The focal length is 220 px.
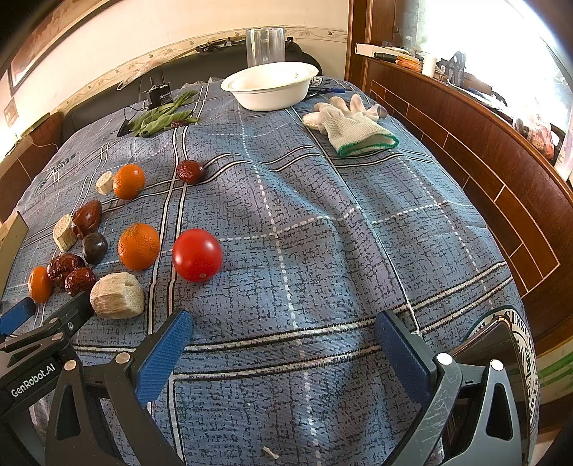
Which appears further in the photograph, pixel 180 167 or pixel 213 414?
pixel 180 167

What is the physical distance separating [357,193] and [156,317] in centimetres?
17.1

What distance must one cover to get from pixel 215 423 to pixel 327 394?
0.06 meters

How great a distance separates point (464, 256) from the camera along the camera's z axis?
0.12 m

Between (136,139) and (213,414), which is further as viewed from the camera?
(136,139)

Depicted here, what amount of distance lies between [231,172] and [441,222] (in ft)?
0.57

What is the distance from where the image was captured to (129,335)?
102 millimetres

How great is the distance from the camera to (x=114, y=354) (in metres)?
0.09

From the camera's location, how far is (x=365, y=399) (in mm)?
80

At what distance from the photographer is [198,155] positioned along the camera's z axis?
7.51 inches

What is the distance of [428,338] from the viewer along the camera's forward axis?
96mm

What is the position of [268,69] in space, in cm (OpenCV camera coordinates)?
(-2.6, -31.4, 29.6)

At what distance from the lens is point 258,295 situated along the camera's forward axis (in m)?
0.12

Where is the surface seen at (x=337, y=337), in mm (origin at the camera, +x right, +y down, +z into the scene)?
(27, 44, 99)

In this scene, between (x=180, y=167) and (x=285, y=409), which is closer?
(x=285, y=409)

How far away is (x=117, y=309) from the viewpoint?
0.10 metres

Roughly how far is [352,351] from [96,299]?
0.475 ft

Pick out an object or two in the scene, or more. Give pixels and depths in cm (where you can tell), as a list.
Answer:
- white bowl (270, 84)
- tomato (197, 255): 11.1 cm
- clear glass (265, 45)
